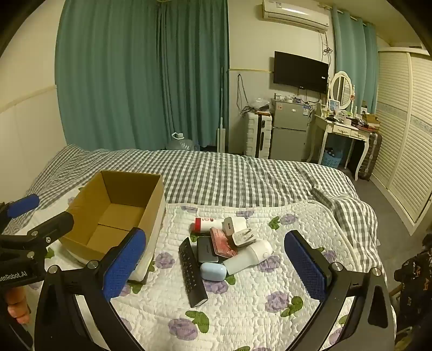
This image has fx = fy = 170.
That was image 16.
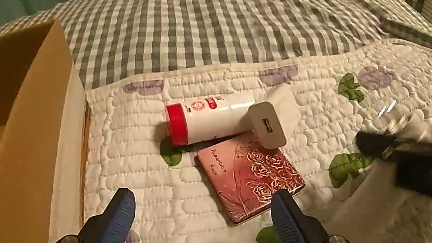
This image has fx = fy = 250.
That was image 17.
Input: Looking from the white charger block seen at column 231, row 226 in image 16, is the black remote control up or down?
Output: Down
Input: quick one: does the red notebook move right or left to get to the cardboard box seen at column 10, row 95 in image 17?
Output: Left
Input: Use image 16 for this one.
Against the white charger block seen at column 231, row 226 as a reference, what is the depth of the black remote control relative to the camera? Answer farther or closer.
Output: Closer
